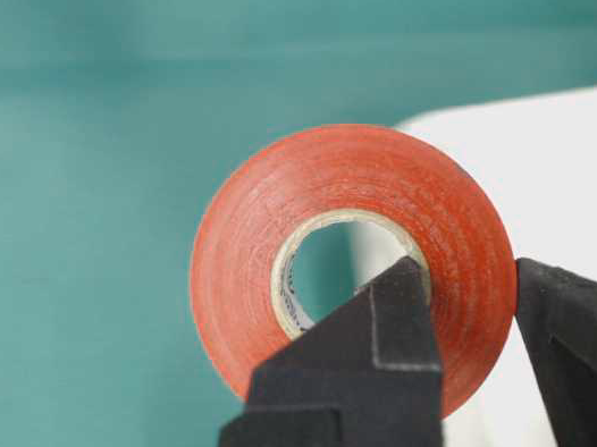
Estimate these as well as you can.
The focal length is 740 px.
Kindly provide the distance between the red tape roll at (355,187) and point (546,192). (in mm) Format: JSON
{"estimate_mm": 125}

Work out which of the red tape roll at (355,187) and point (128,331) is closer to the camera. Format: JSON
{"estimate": "red tape roll at (355,187)"}

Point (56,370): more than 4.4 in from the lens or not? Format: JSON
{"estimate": true}

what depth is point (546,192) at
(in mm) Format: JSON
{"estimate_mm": 253}

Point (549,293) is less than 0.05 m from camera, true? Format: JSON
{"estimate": false}

